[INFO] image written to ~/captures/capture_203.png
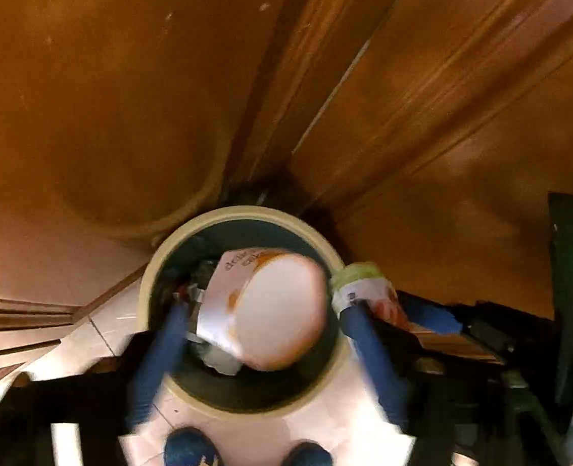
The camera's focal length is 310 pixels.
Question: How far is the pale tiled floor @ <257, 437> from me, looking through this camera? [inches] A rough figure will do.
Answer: 18in

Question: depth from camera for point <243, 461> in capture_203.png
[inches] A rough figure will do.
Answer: 18in

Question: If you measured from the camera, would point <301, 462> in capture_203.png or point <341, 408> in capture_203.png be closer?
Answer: point <301, 462> in capture_203.png

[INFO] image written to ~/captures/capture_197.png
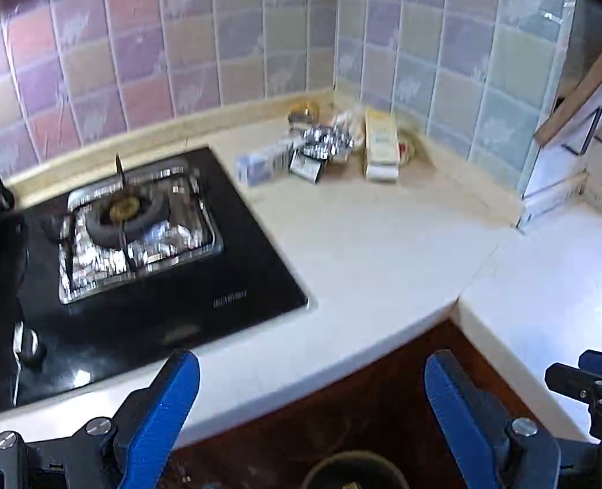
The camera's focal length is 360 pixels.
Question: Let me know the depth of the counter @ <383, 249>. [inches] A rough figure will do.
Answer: 19in

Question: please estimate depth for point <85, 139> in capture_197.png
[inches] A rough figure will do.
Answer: 26in

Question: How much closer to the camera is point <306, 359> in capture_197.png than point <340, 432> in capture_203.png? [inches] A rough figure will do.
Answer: 6in

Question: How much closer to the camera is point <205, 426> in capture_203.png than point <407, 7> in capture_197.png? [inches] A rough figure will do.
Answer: 4in

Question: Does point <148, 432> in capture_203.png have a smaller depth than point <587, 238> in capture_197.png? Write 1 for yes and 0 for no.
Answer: 1

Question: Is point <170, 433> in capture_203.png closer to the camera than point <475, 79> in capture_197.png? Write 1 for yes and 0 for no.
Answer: 1

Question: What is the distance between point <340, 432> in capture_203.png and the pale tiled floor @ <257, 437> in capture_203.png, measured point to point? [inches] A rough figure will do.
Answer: 6in

